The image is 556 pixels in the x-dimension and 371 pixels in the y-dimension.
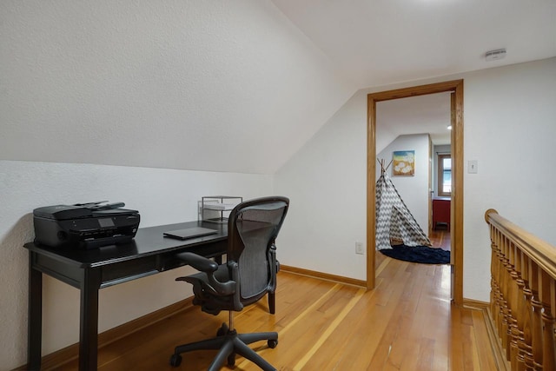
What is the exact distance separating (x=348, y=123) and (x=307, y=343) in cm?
214

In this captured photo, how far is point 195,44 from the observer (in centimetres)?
151

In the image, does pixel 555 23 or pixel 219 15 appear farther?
pixel 555 23

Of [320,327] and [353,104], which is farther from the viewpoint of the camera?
[353,104]

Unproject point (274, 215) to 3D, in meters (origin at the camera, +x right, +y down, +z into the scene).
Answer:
(-0.02, 0.17, 1.63)

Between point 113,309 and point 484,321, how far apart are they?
2.79 metres

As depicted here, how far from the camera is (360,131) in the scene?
292 cm

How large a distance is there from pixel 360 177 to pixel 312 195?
0.60m

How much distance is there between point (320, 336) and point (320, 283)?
105 centimetres

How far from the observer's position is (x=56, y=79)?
1257 mm

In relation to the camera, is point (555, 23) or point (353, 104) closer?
point (555, 23)

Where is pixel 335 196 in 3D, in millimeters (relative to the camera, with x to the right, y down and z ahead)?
(643, 126, 3080)

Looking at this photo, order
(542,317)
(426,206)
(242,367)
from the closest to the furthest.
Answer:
(542,317)
(242,367)
(426,206)

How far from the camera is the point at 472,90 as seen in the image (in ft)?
8.05

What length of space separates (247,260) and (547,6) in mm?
2224

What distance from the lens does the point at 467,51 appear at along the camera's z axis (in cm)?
211

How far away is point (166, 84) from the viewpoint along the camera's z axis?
1601mm

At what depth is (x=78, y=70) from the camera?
1279 millimetres

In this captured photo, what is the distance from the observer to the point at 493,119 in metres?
2.39

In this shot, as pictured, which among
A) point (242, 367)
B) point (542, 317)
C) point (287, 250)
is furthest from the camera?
point (287, 250)

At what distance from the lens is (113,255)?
1.29 meters

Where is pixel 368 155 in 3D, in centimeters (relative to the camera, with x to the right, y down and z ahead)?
(94, -31, 287)

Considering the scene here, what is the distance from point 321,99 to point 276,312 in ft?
6.53
